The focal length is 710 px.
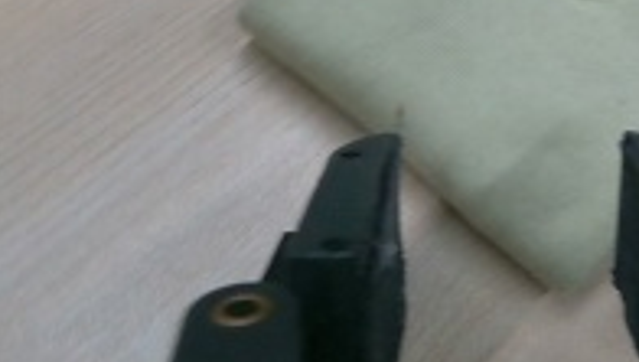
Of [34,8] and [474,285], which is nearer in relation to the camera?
[474,285]

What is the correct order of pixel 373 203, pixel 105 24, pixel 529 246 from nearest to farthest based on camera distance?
pixel 373 203 < pixel 529 246 < pixel 105 24

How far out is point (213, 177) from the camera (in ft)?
0.435

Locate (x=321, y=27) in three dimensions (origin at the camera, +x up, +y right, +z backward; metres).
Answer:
(0.027, 0.001, -0.124)

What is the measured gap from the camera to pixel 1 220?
0.424 ft

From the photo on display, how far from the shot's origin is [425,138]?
0.380 feet

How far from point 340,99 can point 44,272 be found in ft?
0.182

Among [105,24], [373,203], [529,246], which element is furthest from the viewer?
[105,24]

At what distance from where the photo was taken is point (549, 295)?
12.4 centimetres

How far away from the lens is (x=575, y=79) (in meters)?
0.118

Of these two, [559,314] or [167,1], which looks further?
[167,1]

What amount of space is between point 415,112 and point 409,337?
38 millimetres

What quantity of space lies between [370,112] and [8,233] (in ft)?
0.205

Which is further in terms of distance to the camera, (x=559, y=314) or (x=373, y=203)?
(x=559, y=314)

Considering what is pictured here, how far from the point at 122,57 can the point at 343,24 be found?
0.045m

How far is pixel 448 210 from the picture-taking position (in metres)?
0.128

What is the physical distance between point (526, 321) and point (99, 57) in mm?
93

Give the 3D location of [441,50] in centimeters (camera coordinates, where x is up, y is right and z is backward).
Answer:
(2.3, 2.1, -12.1)

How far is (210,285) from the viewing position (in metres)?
0.125

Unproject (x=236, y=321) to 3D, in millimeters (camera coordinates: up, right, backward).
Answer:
(-12, -7, -66)

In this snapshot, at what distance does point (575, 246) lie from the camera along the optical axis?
0.114 m

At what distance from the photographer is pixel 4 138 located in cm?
13.5

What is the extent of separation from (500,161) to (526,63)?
20 millimetres
